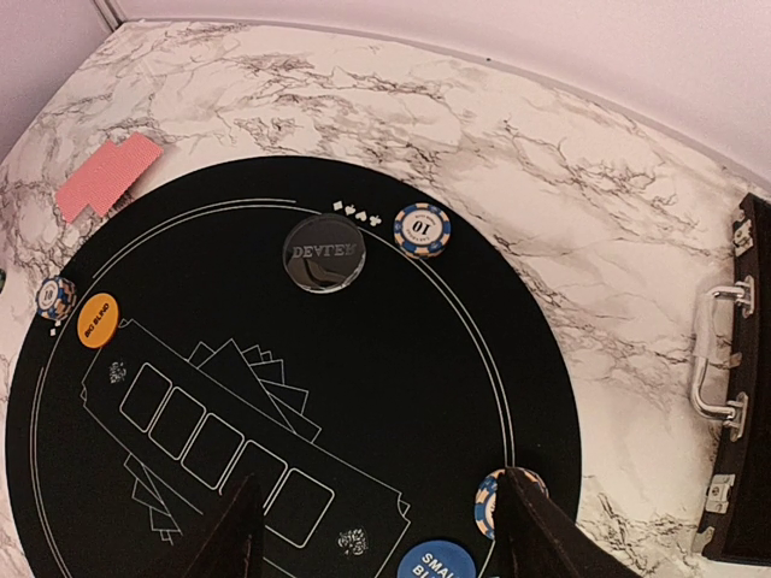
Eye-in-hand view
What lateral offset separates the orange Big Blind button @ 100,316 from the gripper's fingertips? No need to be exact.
Left: 23 cm.
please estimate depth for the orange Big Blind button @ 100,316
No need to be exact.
30 cm.
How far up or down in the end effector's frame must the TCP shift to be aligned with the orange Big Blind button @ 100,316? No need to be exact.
Down: 7 cm.
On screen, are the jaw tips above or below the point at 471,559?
Above.
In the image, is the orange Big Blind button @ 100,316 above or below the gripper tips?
Above.
